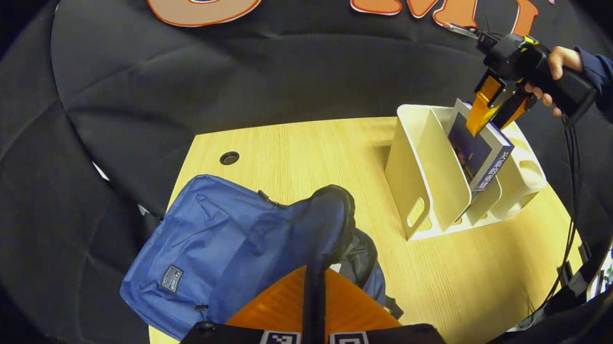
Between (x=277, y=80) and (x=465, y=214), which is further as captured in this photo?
(x=277, y=80)

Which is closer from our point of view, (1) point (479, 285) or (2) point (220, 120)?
(1) point (479, 285)

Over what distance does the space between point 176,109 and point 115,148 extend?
0.266 meters

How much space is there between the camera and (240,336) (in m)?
0.060

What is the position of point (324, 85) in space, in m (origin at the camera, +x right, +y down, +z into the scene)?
(0.049, -0.277, 0.596)

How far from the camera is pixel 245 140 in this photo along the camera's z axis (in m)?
0.689

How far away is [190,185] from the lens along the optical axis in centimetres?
39.5

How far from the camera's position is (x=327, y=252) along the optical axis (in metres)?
0.148

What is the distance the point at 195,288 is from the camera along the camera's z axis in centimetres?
26.6

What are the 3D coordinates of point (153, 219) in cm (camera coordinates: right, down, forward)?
(-66.1, 22.5, 80.4)

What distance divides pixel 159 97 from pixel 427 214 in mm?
730

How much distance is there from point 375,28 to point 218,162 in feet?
1.928

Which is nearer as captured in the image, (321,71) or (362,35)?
(362,35)

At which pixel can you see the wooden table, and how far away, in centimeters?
[296, 159], 61.9 centimeters

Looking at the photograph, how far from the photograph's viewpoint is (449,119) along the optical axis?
18.34 inches

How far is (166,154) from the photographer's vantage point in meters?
0.695

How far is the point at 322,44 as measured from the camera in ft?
1.557

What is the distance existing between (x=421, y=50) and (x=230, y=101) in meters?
0.571
